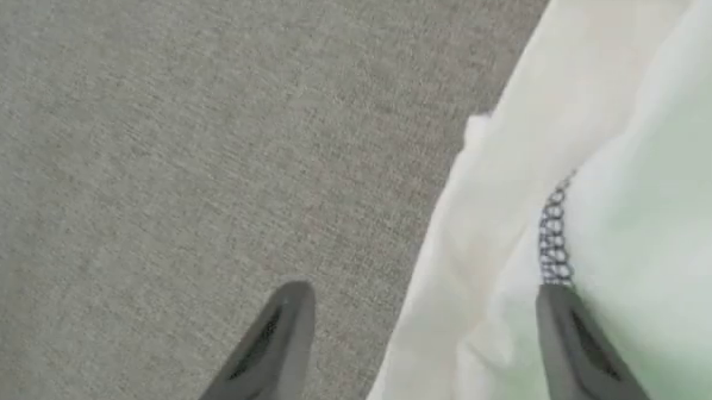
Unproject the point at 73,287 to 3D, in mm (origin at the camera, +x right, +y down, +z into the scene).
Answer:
(-85, 27, 188)

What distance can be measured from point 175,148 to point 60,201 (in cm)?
4.6

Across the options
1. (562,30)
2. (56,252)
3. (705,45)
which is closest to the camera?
(705,45)

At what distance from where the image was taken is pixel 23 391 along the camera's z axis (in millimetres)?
191

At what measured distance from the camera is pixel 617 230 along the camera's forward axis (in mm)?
92

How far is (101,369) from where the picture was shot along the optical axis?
177 mm

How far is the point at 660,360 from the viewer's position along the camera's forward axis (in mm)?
88

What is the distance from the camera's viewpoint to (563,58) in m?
0.111

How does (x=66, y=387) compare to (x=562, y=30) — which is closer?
(x=562, y=30)

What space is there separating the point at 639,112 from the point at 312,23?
0.344 feet

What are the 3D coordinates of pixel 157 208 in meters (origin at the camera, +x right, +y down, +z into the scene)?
(-0.057, 0.003, 0.179)

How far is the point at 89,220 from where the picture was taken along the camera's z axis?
7.47 inches

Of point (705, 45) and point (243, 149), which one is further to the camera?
point (243, 149)

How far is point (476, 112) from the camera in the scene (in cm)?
14.4

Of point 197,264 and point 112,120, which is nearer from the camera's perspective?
point 197,264

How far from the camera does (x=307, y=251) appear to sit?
155 mm

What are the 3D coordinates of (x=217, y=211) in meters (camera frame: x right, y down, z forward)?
(-0.039, 0.003, 0.170)

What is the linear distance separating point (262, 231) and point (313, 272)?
20 millimetres

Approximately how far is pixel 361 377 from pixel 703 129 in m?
0.094

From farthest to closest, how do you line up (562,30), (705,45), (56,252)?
(56,252)
(562,30)
(705,45)

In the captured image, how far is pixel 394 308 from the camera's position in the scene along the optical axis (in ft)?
0.464

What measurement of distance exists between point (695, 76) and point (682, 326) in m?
0.040

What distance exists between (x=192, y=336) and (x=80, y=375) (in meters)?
0.042
